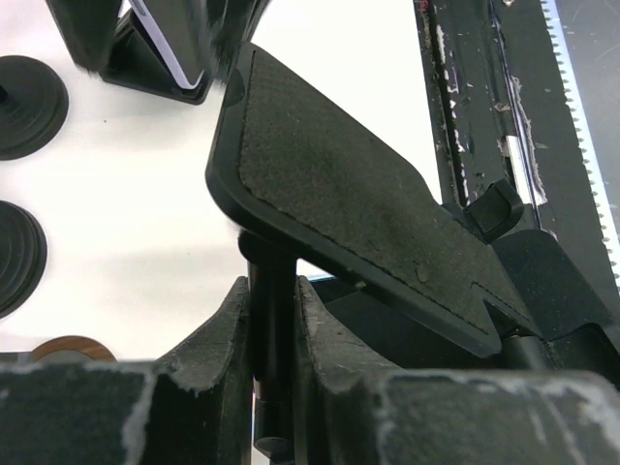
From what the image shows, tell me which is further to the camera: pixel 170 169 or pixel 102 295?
pixel 170 169

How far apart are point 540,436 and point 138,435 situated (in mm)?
31

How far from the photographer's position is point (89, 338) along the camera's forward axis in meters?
0.338

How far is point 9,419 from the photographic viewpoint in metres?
0.030

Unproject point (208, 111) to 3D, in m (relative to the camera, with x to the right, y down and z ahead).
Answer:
(-0.100, -0.119, 0.407)

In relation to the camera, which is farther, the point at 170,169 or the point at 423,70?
the point at 423,70

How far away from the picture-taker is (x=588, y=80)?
1.417ft

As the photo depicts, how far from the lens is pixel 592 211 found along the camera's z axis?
390 millimetres

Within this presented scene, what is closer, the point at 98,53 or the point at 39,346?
the point at 98,53

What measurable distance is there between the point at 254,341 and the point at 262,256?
22 mm

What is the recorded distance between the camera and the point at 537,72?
432 millimetres

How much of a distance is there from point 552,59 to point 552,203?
6.22 inches

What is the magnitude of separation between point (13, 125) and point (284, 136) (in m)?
0.419

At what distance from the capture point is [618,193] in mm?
397

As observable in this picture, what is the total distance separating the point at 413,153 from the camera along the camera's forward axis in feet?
1.324

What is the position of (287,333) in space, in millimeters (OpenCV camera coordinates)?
(-6, 24, 99)

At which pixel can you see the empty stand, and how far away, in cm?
[348, 214], 7.6 cm

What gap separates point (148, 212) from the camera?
14.74 inches
